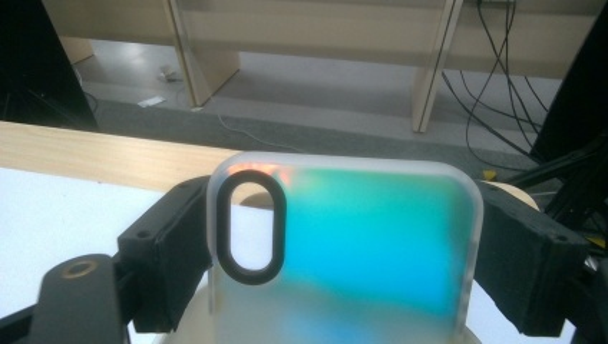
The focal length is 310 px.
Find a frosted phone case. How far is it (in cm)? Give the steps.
Position in the image: (363, 281)
Opposite edges: (210, 248), (476, 248)
Size in pixels = 476 − 210 = 266 px
Actual size ≈ 6.9 cm
Distance = focal length × actual size / size in pixels = 310 × 6.9 / 266 = 8.0 cm
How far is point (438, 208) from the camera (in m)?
0.076
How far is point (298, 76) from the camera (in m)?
2.031
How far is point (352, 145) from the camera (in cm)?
145.3
